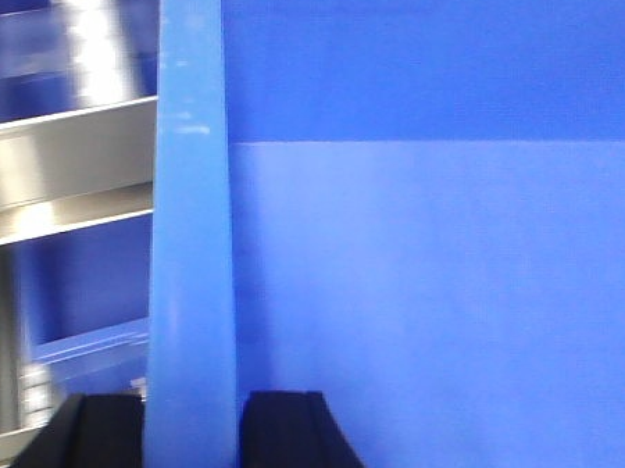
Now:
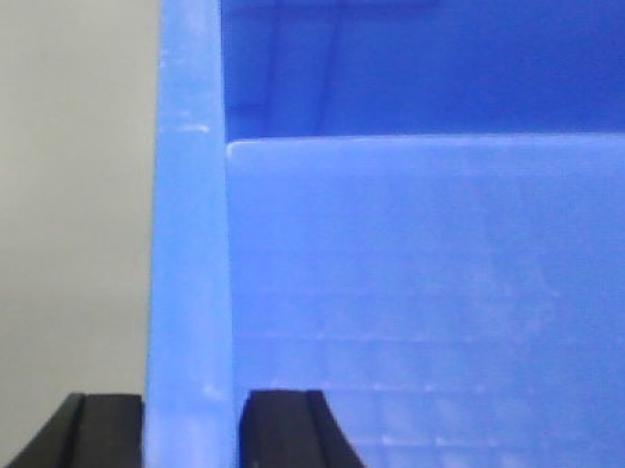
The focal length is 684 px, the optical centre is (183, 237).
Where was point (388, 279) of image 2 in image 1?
[386, 277]
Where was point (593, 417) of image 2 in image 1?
[588, 414]
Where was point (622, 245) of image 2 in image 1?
[618, 243]
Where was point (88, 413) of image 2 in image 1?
on the gripper
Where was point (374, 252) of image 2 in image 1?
[372, 249]
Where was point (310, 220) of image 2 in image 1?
[309, 217]
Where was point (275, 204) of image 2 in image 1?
[274, 202]
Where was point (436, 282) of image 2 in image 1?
[434, 280]
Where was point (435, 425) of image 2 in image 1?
[432, 421]
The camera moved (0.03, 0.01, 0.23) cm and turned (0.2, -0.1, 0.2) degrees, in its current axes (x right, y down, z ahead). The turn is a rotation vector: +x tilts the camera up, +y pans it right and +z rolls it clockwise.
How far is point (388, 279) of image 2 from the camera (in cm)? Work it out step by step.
Match in image 1: (386, 277)
Lens distortion: small
With the camera's turn undone = (386, 277) rotated by (-0.2, 0.1, -0.2) degrees = (387, 279)
Parallax in x = 387 - 388 = -1 px, too small to triangulate
Depth ≈ 30.8 cm
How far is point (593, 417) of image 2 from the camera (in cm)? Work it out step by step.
Match in image 1: (588, 414)
Lens distortion: small
With the camera's turn undone = (588, 414) rotated by (-0.2, 0.1, -0.2) degrees = (591, 415)
Parallax in x = 591 - 593 = -2 px, too small to triangulate
Depth ≈ 28.0 cm
